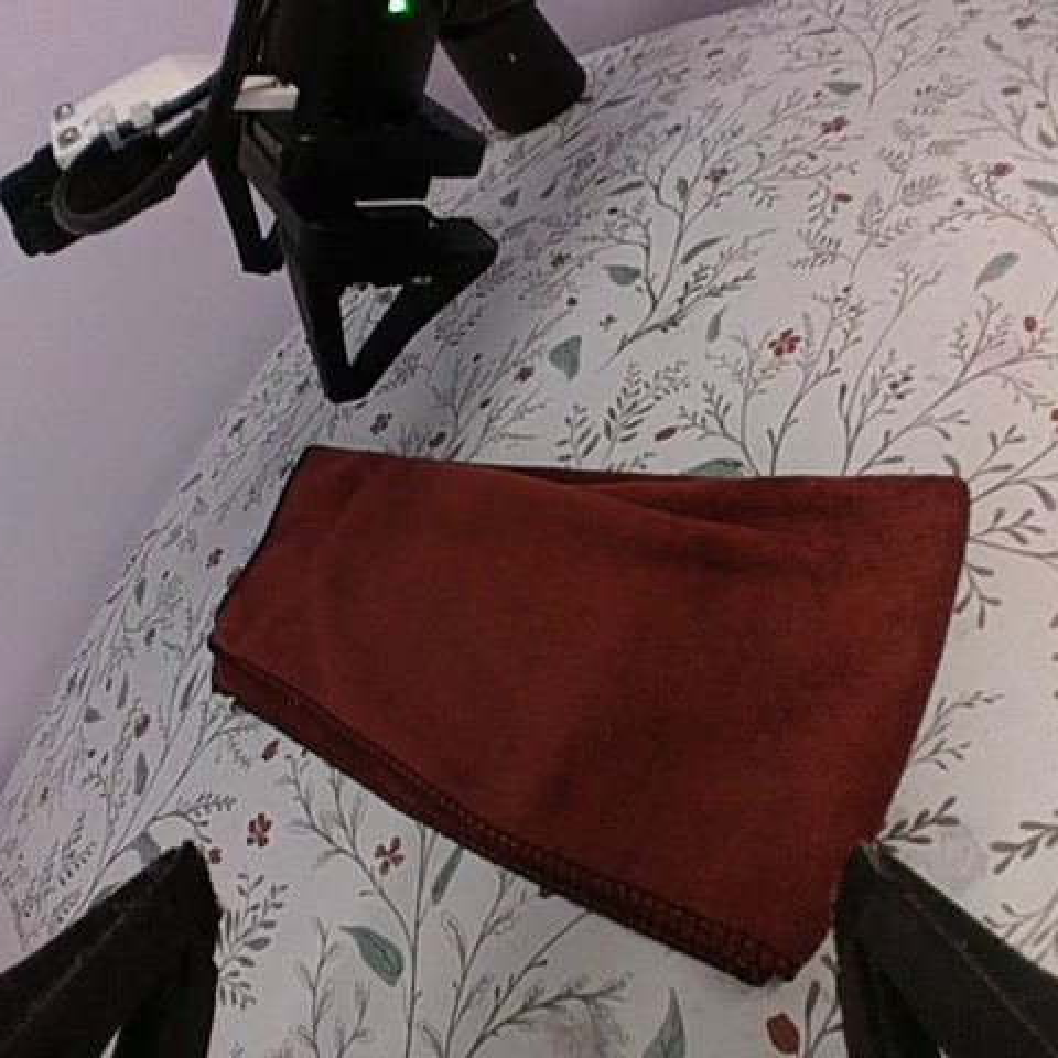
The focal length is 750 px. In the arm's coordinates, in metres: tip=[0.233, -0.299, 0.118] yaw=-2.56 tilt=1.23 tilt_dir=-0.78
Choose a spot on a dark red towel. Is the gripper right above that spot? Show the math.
Dark red towel: at (649, 688)
Where the gripper would land: (729, 960)
Gap right in the image: about -0.016 m
Gap up in the image: about 0.083 m
Image right, in the arm's axes = (cos(yaw), sin(yaw)) = (cos(-2.56), sin(-2.56)) = (-0.836, -0.549)
Image up, in the arm's axes = (-sin(yaw), cos(yaw)) = (0.549, -0.836)
Move = gap right * image right + gap up * image up = -0.016 * (-0.836, -0.549) + 0.083 * (0.549, -0.836) = (0.059, -0.061) m
New position = tip + move = (0.233, -0.299) + (0.059, -0.061) = (0.292, -0.360) m
Distance to move = sqrt(0.059^2 + (-0.061)^2) = 0.085 m
Lined up (within 0.02 m)? 0.085 >= 0.02, so no
